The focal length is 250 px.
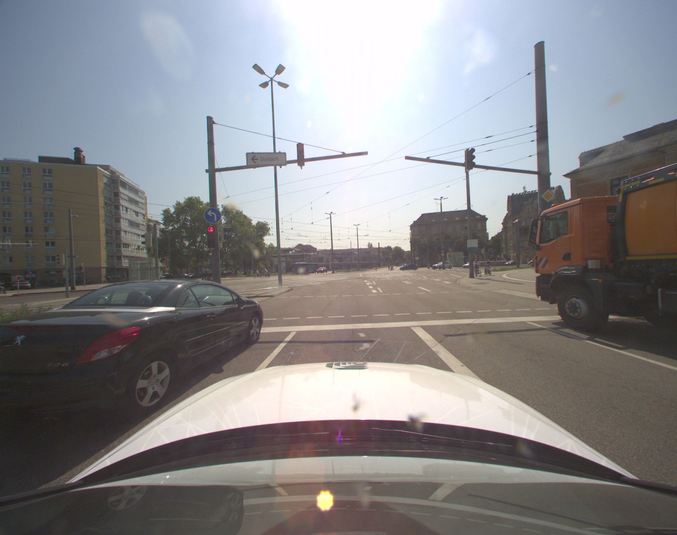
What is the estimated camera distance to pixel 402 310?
28.7 feet

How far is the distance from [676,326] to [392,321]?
6.11m

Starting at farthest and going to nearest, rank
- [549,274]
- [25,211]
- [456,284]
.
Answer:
[25,211], [456,284], [549,274]

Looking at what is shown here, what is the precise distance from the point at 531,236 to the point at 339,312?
593cm

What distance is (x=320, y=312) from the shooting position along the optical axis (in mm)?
8564

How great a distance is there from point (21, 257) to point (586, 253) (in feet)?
249

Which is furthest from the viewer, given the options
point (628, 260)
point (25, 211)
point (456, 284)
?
point (25, 211)

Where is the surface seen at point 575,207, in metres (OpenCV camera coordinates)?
(5.37, -1.33, 5.85)

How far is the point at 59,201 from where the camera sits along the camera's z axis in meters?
47.8

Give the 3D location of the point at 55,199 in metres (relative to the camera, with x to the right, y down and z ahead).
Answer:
(-54.20, -12.26, 47.69)

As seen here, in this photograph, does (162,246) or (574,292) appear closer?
(574,292)

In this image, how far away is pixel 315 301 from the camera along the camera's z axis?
38.0 ft

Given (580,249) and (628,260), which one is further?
(580,249)

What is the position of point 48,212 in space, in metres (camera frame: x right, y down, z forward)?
(-55.15, -9.93, 47.47)

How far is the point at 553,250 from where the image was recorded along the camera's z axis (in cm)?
644

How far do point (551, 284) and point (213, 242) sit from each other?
67.3 metres

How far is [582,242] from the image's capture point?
5729mm

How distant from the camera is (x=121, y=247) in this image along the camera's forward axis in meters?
54.5

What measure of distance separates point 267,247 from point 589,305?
79804mm

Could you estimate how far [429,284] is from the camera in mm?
19785

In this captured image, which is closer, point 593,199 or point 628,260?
point 628,260

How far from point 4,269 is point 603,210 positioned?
7777 cm

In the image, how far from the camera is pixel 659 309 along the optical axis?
4.33m
